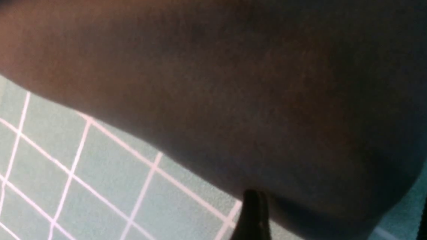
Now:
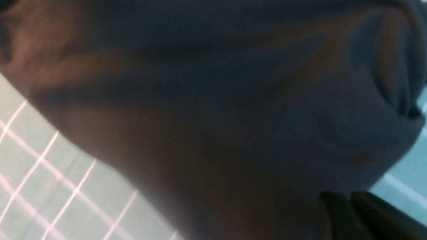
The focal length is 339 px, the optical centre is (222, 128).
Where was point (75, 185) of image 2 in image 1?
[15, 127]
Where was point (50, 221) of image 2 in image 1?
[3, 174]
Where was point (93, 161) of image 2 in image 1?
[26, 91]
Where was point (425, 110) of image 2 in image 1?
out of view
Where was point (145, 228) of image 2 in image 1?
[107, 179]
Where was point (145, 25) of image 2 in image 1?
out of view
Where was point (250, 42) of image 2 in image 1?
out of view
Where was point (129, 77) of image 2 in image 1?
out of view
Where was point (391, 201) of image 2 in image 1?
out of view
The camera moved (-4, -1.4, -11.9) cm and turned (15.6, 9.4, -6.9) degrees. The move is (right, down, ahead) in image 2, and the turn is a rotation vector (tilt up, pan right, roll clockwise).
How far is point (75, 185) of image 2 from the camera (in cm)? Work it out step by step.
In image 1: (15, 127)
Lens distortion: small
Without the rotation = (15, 127) rotated by (-15.6, -9.4, 6.9) degrees = (-83, 194)
Parallax in x = -83 - 75 = -158 px
Pixels from centre = -83 - 222 = -305 px
Depth = (focal length * move right - pixels from centre * move ahead) / parallax = (339 * (-4) - (-305) * (-11.9)) / (-158) = (-1356 - 3629.5) / (-158) = -4985.5 / (-158) = 31.6 cm
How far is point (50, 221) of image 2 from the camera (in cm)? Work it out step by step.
In image 1: (3, 174)
Lens distortion: small
Without the rotation = (3, 174) rotated by (-15.6, -9.4, 6.9) degrees = (-119, 251)
Parallax in x = -119 - 50 = -169 px
Pixels from centre = -119 - 222 = -341 px
Depth = (focal length * move right - pixels from centre * move ahead) / parallax = (339 * (-4) - (-341) * (-11.9)) / (-169) = (-1356 - 4057.9) / (-169) = -5413.9 / (-169) = 32.0 cm
